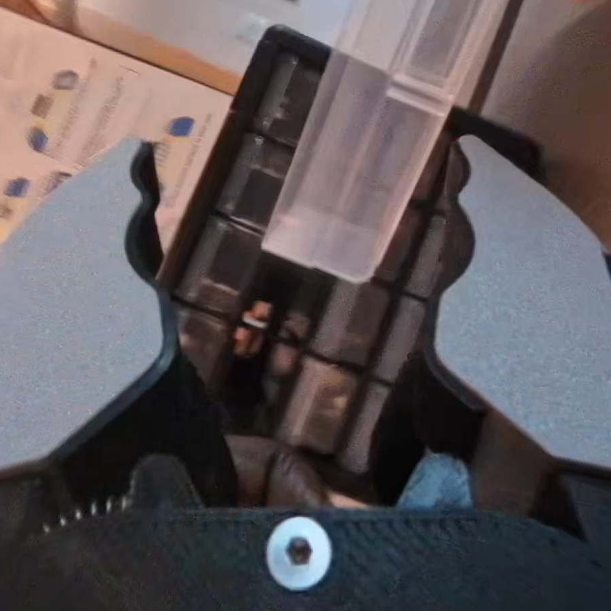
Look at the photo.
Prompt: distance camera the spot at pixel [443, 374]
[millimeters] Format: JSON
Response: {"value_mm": 74}

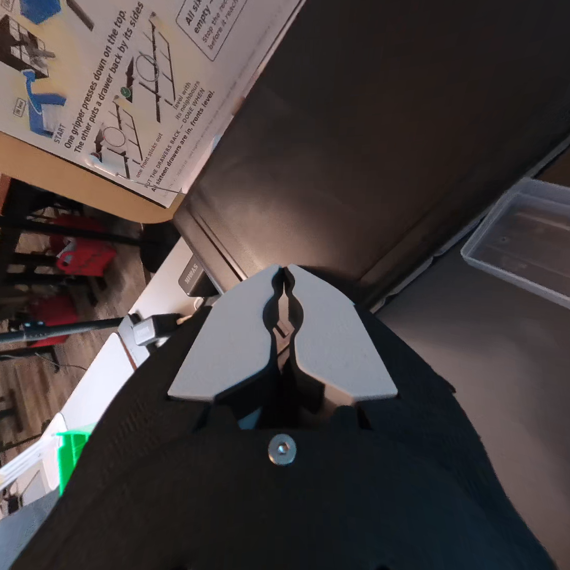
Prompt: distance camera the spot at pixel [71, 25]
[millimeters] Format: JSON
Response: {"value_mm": 161}

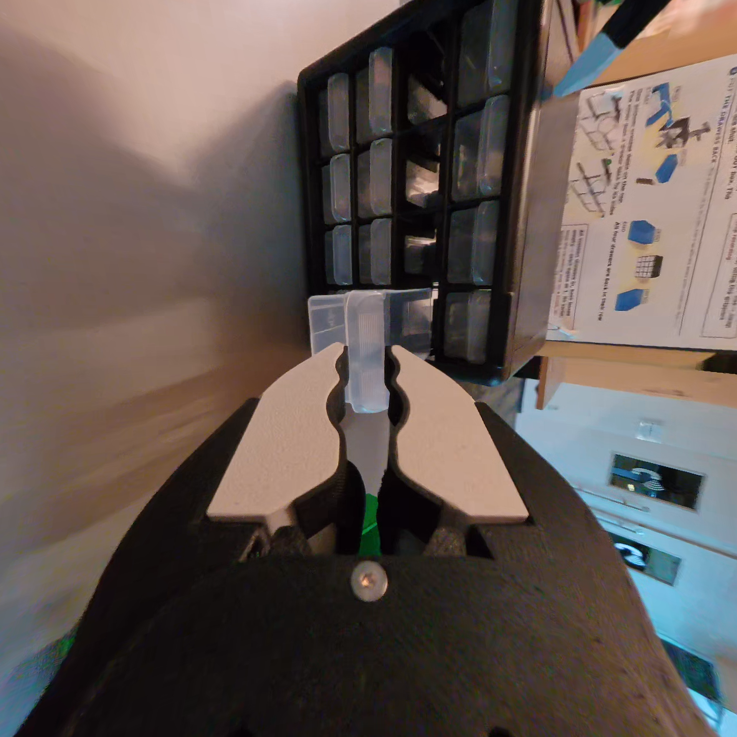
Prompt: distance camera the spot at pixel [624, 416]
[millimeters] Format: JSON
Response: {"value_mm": 3800}

